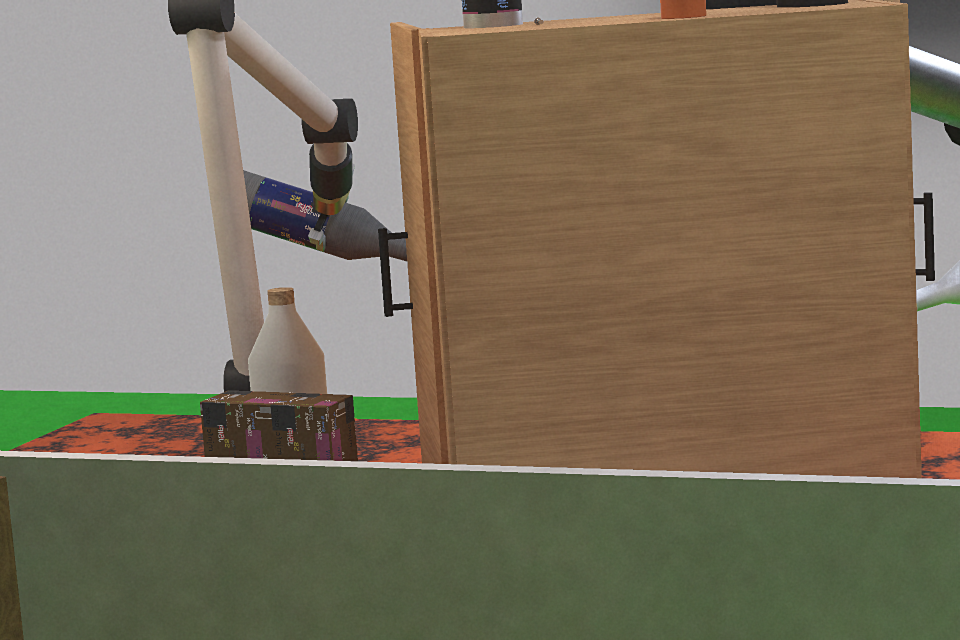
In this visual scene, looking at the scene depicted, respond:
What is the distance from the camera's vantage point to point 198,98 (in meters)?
2.470

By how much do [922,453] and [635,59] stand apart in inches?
33.41

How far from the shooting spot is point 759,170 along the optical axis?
2.197 meters

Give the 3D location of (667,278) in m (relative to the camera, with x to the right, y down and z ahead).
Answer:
(0.194, -0.043, 2.212)

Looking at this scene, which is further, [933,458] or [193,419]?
[193,419]

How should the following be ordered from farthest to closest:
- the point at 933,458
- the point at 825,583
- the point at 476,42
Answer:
the point at 933,458 > the point at 476,42 > the point at 825,583

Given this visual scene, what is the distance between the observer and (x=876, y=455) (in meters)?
2.255

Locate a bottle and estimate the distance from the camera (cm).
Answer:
(301, 216), 297.5 cm

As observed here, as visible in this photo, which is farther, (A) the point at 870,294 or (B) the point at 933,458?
(B) the point at 933,458

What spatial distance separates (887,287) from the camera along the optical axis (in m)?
2.224

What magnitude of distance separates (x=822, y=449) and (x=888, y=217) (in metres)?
0.253

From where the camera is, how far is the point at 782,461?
88.66 inches

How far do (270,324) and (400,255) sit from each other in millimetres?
556

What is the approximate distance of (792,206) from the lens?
2.205 m

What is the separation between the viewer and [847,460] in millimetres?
2255

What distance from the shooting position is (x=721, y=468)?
2.250m

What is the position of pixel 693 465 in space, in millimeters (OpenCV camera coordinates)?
(224, 153, 2249)

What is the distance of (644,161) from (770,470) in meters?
0.354
